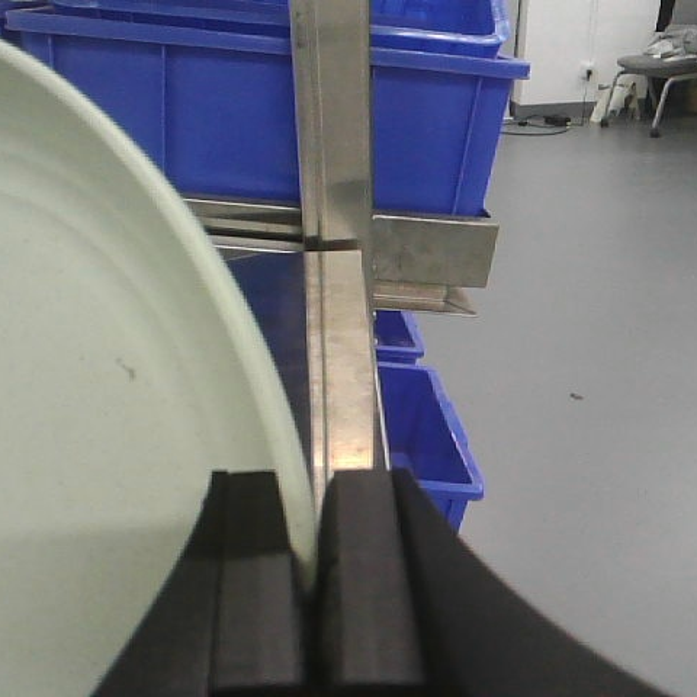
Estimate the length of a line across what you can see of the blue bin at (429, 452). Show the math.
Actual size ~ 26.9 cm
Opposite edges: (395, 364), (458, 526)
Size in pixels = sqrt((458 - 395)**2 + (526 - 364)**2) = 174 px
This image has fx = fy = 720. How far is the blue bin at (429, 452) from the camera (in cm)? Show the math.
Depth = focal length * actual size / size in pixels = 720 * 26.9 / 174 = 111.3 cm
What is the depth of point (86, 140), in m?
0.128
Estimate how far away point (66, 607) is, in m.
0.158
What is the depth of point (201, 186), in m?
0.689
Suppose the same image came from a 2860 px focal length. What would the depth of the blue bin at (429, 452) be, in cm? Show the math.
Depth = focal length * actual size / size in pixels = 2860 * 26.9 / 174 = 442.1 cm
